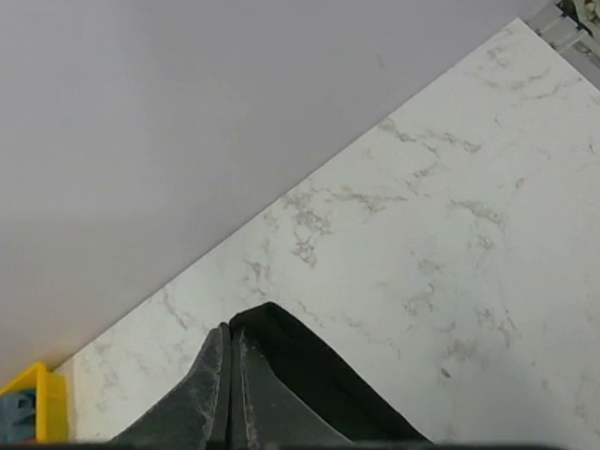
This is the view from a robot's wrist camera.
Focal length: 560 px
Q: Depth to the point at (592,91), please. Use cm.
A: 62.1 centimeters
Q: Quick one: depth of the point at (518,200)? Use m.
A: 0.613 meters
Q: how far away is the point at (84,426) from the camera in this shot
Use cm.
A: 84.7 centimeters
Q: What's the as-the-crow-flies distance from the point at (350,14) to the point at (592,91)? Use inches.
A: 10.5 inches
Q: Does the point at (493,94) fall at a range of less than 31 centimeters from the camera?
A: no
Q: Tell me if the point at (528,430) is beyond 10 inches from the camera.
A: yes
